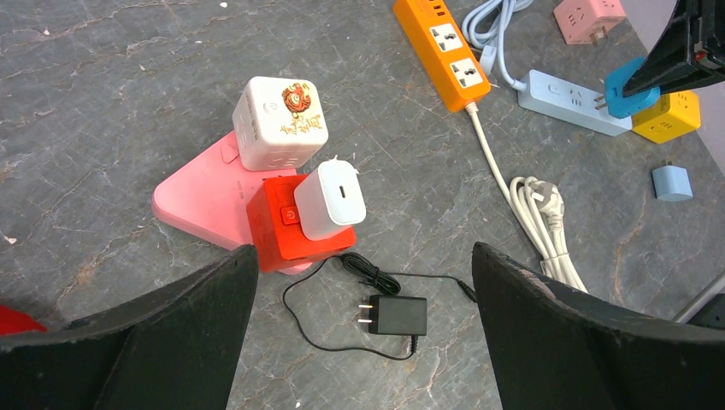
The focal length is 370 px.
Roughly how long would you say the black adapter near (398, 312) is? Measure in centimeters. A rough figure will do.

5 cm

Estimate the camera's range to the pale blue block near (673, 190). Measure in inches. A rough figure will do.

20 in

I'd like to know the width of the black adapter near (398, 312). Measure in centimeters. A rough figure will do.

3 cm

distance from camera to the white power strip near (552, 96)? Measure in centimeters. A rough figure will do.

47 cm

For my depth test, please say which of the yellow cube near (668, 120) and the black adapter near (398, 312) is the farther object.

The yellow cube

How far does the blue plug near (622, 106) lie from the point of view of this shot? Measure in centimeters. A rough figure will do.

46 cm

